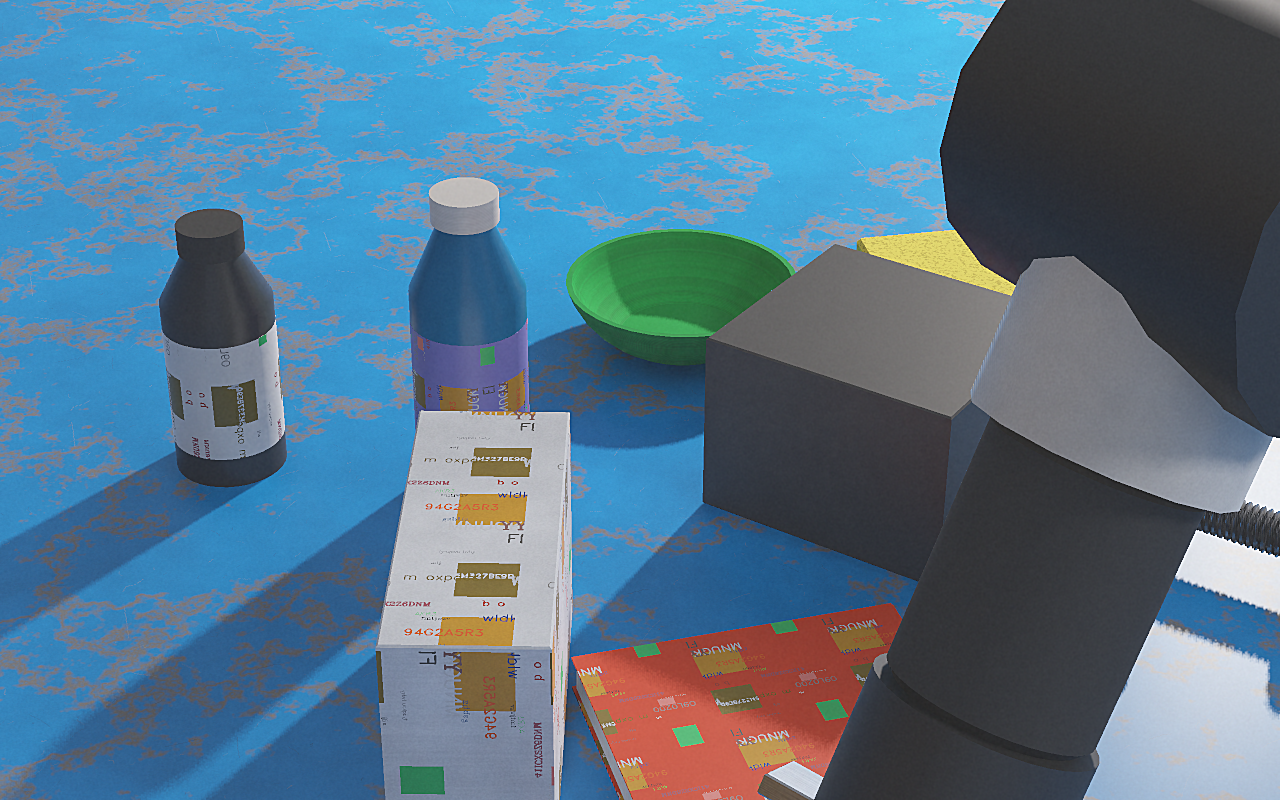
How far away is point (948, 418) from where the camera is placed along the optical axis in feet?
3.161

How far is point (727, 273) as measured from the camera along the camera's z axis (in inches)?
48.18

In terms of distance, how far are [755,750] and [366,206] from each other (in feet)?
1.787

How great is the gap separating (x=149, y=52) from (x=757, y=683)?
78.7cm

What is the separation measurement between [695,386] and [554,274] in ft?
0.462

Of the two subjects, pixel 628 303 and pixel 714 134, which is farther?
pixel 714 134

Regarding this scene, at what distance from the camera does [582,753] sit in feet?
2.985

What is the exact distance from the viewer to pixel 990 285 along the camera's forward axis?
117.6cm

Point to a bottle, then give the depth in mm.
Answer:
[221,356], 1040 mm

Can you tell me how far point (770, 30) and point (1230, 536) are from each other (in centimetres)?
66.2

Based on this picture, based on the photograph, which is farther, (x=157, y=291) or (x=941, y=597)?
(x=157, y=291)

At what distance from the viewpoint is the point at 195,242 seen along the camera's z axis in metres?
1.023

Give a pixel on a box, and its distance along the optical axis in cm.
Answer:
[849,405], 99.0 cm

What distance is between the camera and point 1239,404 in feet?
1.685

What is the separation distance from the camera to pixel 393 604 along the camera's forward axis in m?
0.826

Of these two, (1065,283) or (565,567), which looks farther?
(565,567)

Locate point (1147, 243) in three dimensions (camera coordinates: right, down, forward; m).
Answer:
(0.111, -0.034, 0.510)

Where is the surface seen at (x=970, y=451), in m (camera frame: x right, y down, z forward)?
(0.141, 0.022, 0.991)

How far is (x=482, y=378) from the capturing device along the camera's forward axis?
101.5 cm
